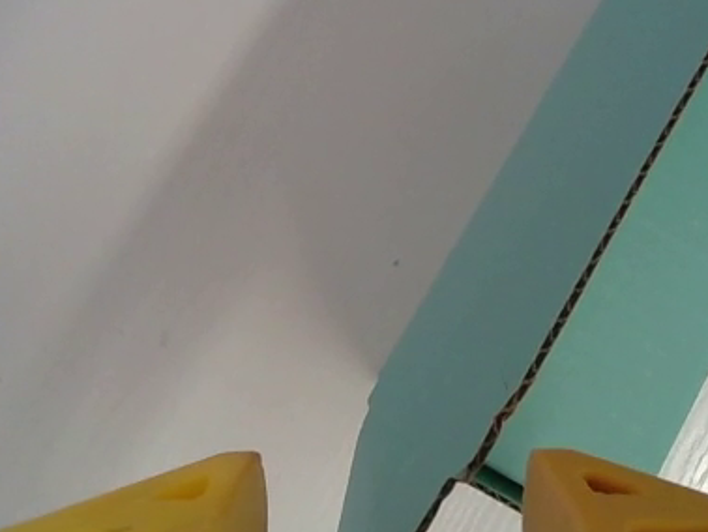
- How far from the point at (413, 2) is the point at (632, 364)? I need it in millimeters. Roughly is fine. Answer in a sentence.
- The point at (632, 364) and the point at (413, 2) are 158 millimetres apart.
- Which of the two, the point at (622, 268) or the point at (429, 34), is further from the camera? Answer in a sentence.
- Given the point at (622, 268) and the point at (429, 34), the farther one from the lens is the point at (429, 34).
- Which one is more distant from the lens: the point at (413, 2) or the point at (632, 364)? Answer in a sentence.
- Between the point at (413, 2) and the point at (632, 364), the greater distance from the camera belongs to the point at (413, 2).
- If I'm looking through this camera, how far away is the point at (422, 248)? I need it in millimeters. Roughly is fine. Answer in a sentence.
- Seen from the camera, the point at (422, 248) lies at a depth of 235 millimetres.
- Give me the depth of the point at (280, 126). I need it in millimeters. Roughly is fine. Answer in a sentence.
- From where the picture was taken, the point at (280, 126) is about 240 millimetres away.
- Depth of the point at (323, 476) from the viewer? I need it in millimeters. Roughly is fine. Answer in a sentence.
- In this image, the depth of the point at (323, 476) is roughly 230 millimetres.
- Between the point at (422, 248) and the point at (323, 476), what's the distance? I need it in millimeters. Roughly is fine. Answer in a sentence.
- As the crow flies, the point at (422, 248) to the point at (323, 476) is 77 millimetres.
